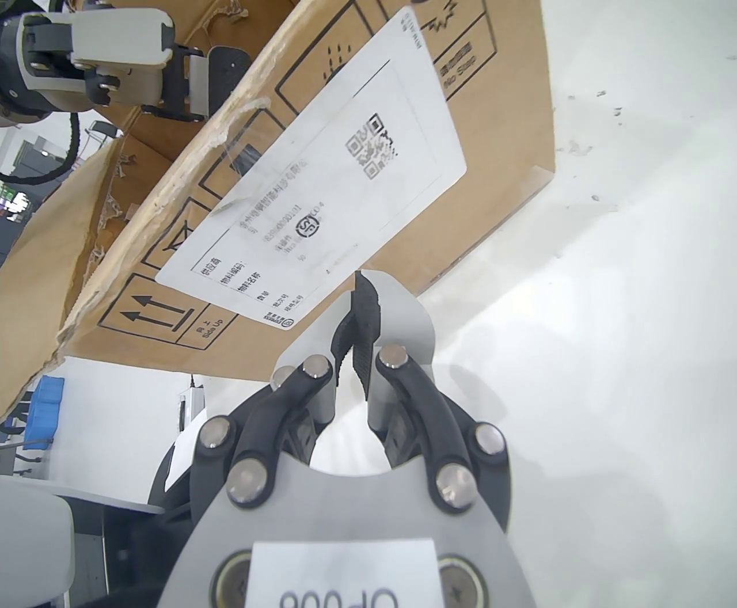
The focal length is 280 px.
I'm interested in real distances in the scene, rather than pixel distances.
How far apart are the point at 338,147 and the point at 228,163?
3.9 centimetres

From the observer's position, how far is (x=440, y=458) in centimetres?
6.0

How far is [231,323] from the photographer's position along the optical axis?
0.14 m

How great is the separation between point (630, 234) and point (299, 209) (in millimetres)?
169

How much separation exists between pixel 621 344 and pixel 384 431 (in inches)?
4.89

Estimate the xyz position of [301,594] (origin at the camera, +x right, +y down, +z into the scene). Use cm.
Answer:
(-0.9, 4.8, 4.2)

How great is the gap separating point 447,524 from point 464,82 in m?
0.14

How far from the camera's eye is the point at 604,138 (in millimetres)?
154

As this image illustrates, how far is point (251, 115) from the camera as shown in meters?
0.09

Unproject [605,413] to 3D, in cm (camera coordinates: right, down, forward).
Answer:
(11.6, 5.4, 12.0)

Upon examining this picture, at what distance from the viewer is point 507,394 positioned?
0.15 metres

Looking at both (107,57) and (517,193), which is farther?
(517,193)

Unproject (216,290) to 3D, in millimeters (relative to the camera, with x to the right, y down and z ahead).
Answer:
(-64, -2, 126)

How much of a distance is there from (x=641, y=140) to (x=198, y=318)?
0.26 meters

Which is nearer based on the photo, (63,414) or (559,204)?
(559,204)

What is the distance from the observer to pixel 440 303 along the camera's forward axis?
18.4 centimetres

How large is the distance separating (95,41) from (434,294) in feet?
0.67

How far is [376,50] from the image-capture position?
85 mm

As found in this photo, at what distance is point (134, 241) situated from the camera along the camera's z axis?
3.82 inches

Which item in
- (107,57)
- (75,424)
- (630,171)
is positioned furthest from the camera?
(75,424)

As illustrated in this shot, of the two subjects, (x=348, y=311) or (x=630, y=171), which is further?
(x=630, y=171)

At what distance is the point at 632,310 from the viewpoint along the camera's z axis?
124 millimetres

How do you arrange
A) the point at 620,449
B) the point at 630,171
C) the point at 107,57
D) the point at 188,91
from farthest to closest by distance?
1. the point at 188,91
2. the point at 630,171
3. the point at 620,449
4. the point at 107,57
